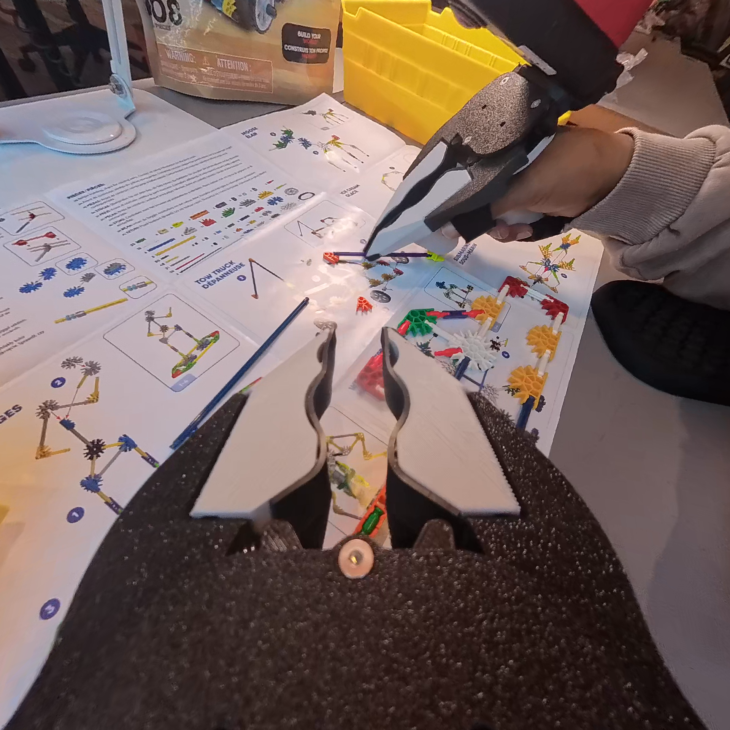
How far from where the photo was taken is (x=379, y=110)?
1.464 ft

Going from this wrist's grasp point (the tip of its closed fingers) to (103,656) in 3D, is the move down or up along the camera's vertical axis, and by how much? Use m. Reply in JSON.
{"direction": "down", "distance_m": 0.056}

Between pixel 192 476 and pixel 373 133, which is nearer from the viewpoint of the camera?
pixel 192 476

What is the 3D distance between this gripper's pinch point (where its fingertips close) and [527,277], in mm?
241

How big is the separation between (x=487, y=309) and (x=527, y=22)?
6.84 inches

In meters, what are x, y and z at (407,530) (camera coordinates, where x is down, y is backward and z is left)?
(0.088, -0.163, -0.023)

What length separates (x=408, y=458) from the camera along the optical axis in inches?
2.95

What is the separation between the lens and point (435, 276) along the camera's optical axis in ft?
0.944

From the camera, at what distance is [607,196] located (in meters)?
0.226

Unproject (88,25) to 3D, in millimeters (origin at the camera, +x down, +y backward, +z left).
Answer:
(-1830, -1650, 1488)

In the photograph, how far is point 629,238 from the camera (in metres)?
0.249

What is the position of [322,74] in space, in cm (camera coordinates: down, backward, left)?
(-40.2, -42.4, 5.8)

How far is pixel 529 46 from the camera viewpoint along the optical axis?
166 mm

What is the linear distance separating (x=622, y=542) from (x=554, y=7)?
11.58 inches

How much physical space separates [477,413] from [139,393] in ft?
0.622

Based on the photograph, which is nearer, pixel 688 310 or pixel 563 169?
pixel 563 169

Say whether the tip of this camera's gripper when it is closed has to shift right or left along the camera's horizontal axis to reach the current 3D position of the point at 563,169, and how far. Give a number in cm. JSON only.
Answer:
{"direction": "right", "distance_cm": 13.9}

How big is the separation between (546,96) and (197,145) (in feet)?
1.084

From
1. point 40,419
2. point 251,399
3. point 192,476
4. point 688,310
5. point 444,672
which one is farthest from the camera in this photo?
point 688,310

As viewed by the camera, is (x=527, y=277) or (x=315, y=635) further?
(x=527, y=277)

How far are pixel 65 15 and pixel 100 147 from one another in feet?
9.670

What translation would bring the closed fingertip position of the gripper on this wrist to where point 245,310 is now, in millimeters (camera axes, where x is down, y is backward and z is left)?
(-26, -75, 89)

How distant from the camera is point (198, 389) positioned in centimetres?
18.9

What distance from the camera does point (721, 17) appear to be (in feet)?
7.282

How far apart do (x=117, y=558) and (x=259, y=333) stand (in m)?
0.176

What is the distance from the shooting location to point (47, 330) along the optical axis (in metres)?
0.191

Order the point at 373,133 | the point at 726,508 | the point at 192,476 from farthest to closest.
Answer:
the point at 373,133 > the point at 726,508 > the point at 192,476
